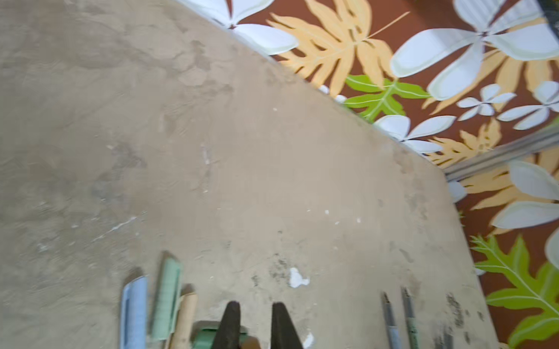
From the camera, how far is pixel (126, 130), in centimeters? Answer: ~23.7 centimeters.
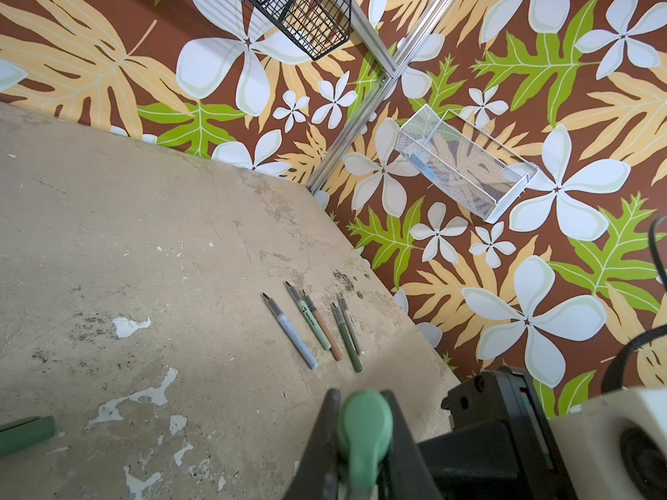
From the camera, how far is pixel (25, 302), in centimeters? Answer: ~25.3 centimeters.
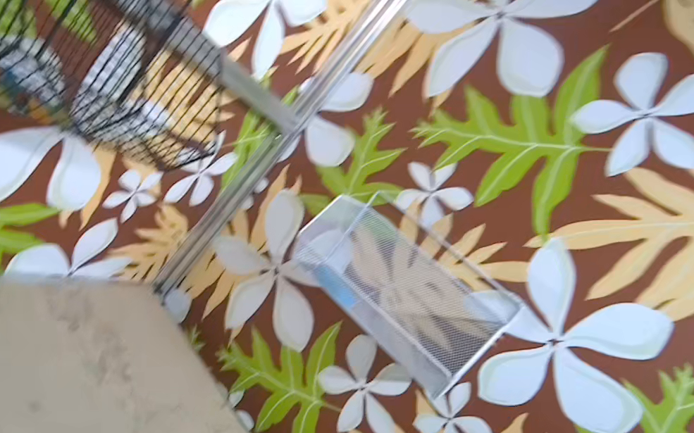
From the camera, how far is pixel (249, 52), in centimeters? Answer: ~66.8 centimeters.
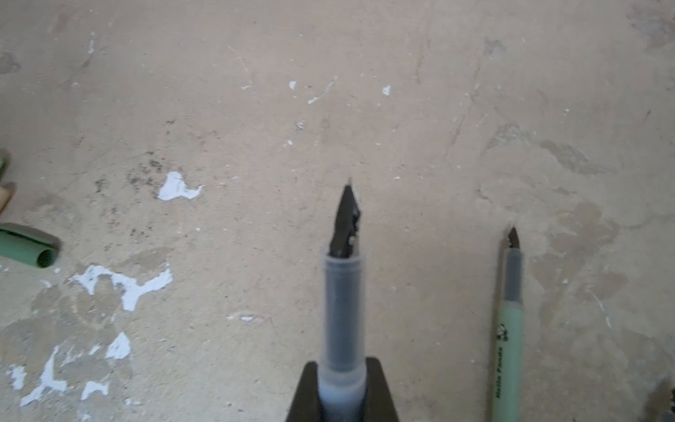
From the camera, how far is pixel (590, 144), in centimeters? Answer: ~19.9 centimeters.
